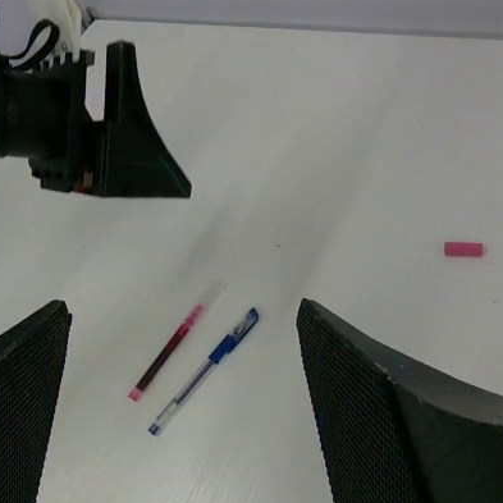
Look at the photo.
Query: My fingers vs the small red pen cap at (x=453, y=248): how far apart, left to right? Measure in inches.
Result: 9.8 in right.
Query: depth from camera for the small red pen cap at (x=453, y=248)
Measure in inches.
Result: 17.9 in.
